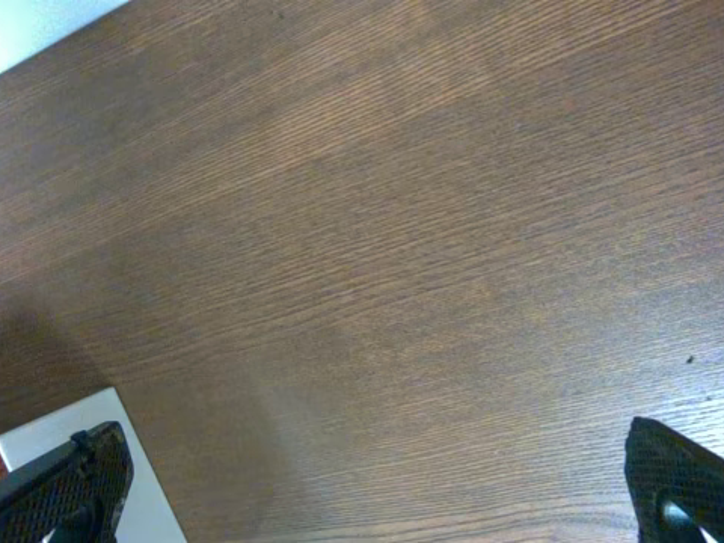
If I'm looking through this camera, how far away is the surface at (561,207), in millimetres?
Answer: around 281 millimetres
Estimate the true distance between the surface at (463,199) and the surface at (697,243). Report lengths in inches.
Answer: around 5.1 inches
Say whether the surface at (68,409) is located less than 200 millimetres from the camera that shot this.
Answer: no
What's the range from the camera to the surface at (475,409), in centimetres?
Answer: around 30.4 centimetres
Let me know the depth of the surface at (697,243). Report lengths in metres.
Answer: around 0.265 metres
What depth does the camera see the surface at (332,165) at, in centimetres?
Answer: around 31.3 centimetres
